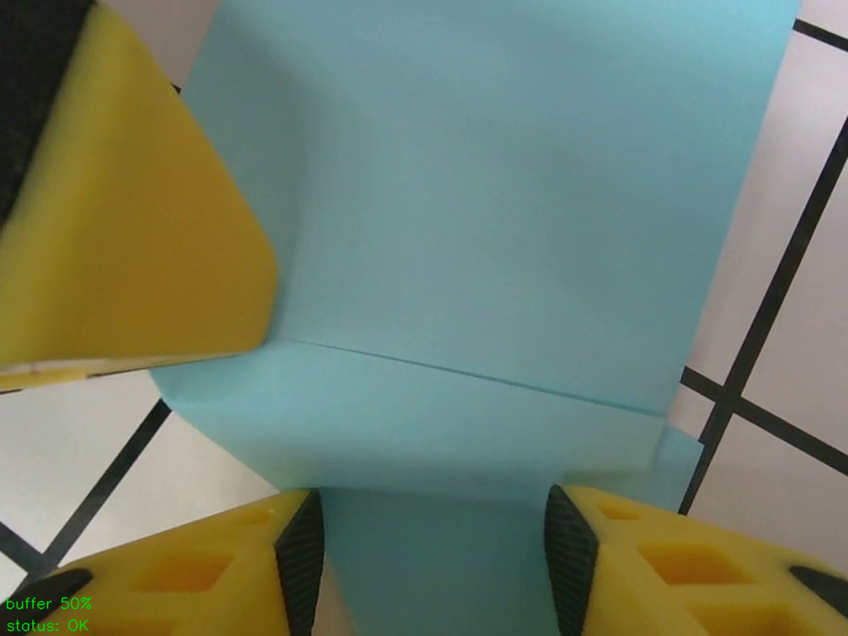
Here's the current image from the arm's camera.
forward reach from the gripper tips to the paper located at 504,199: 3.4cm
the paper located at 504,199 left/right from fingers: right 1.3cm
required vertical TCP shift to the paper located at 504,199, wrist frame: up 4.9cm
